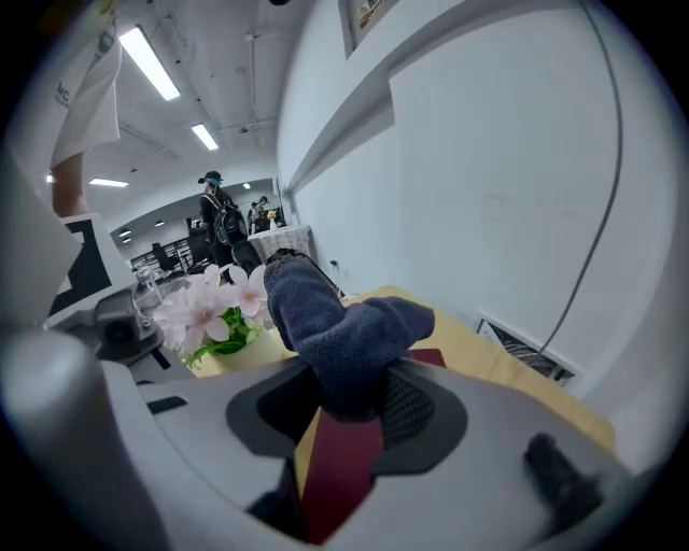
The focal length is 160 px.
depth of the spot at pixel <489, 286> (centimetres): 33.8
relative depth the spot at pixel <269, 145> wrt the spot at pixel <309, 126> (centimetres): 235.2
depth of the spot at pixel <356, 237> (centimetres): 105.9
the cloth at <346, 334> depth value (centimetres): 8.3
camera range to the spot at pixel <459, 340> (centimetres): 25.7
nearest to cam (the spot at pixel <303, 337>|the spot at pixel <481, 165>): spot at pixel <303, 337>
